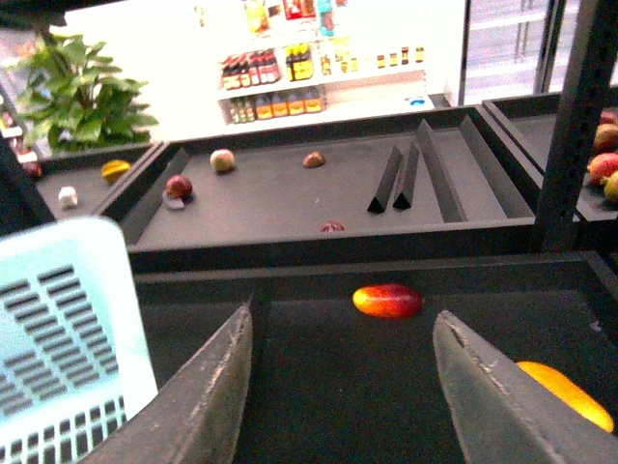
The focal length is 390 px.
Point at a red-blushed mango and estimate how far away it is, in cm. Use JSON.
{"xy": [386, 301], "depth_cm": 68.5}
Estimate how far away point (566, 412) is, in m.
0.065
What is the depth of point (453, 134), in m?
1.319
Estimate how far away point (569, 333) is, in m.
0.626
